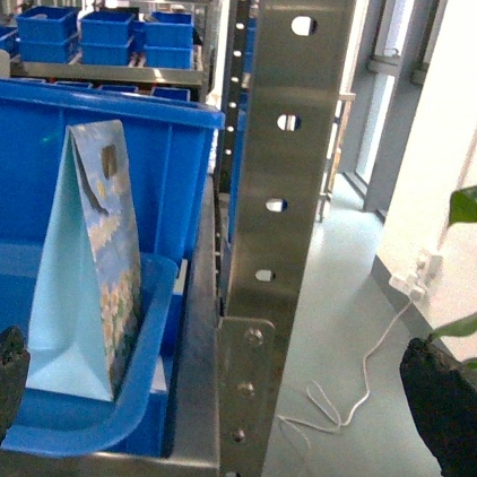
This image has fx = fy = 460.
The side of the gripper that the flower gift bag at (87, 301) is on is the left.
